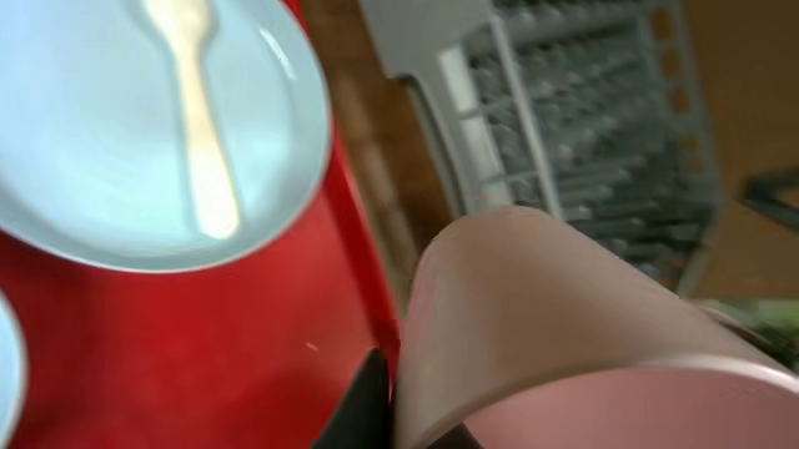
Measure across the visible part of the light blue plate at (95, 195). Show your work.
Physical span ≈ 12.2 cm
Edge pixels: (165, 45), (165, 271)
Span in the image = 271 - 45 = 226 px
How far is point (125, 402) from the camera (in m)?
0.20
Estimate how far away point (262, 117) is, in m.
0.25
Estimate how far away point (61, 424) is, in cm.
18.0
